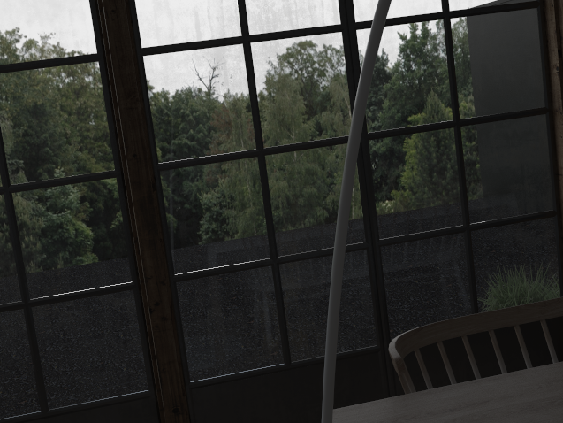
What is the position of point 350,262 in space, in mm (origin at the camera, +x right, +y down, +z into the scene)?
(276, 203, 3149)

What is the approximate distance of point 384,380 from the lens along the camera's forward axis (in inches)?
128

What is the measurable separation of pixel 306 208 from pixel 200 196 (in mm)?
423

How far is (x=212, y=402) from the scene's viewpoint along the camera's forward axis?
3.09m

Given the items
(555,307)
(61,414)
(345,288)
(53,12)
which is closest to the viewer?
(555,307)

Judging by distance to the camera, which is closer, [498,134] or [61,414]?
[61,414]

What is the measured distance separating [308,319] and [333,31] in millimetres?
1135

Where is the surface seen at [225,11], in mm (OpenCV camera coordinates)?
(-212, -751, 2921)

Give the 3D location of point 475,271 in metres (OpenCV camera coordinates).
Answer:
(0.80, 0.25, 3.28)

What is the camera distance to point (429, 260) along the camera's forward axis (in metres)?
3.23

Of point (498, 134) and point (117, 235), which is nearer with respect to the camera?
point (117, 235)

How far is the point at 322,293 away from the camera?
10.3 feet

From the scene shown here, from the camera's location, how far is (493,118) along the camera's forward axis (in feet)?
10.5

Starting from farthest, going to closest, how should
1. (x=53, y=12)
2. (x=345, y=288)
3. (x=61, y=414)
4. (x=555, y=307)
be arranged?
1. (x=345, y=288)
2. (x=61, y=414)
3. (x=53, y=12)
4. (x=555, y=307)

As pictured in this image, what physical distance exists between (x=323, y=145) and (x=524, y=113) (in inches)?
34.0

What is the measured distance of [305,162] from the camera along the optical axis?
306 cm

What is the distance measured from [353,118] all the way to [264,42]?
5.77 ft

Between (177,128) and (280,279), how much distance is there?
0.72m

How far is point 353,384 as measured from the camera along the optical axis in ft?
10.6

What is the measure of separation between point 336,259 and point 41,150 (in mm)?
1796

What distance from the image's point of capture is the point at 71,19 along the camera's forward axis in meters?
2.80

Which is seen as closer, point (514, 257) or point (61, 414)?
point (61, 414)

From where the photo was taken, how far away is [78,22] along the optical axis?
9.20 feet
